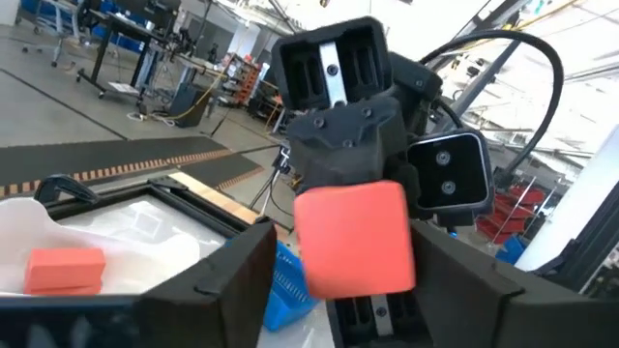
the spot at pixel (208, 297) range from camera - 0.2 ft
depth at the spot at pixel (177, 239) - 1.3 ft
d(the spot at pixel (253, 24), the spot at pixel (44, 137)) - 10.1 ft
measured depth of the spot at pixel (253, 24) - 14.5 ft
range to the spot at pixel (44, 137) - 7.5 ft
